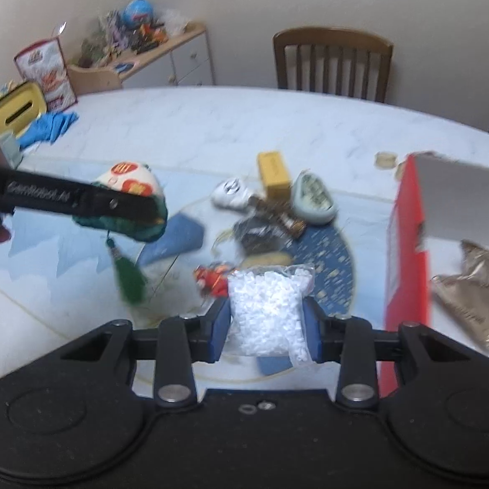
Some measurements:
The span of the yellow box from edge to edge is 3.5 centimetres.
